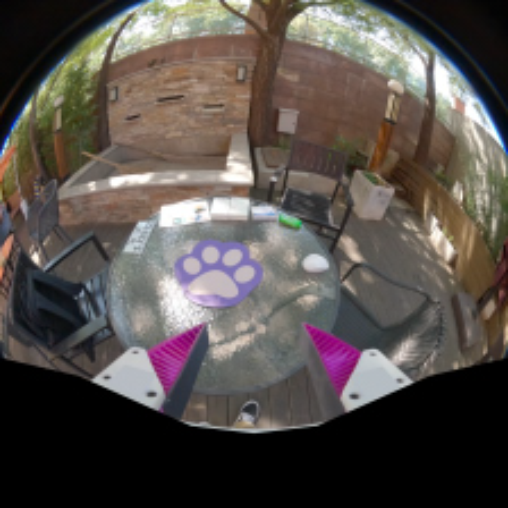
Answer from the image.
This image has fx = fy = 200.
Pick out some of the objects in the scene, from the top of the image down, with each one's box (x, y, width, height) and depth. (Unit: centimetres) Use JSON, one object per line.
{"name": "gray electrical box", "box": [277, 109, 22, 25], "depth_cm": 274.7}
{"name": "black patio chair", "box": [268, 141, 86, 111], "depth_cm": 145.5}
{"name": "white planter", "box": [349, 170, 46, 50], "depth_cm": 208.2}
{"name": "white paper", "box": [159, 200, 52, 27], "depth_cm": 79.6}
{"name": "green marker", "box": [279, 213, 23, 16], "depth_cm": 78.9}
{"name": "white paper", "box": [122, 220, 32, 34], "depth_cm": 67.3}
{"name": "purple paw print mat", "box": [175, 240, 88, 66], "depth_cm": 59.8}
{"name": "white computer mouse", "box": [302, 254, 27, 18], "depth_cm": 63.2}

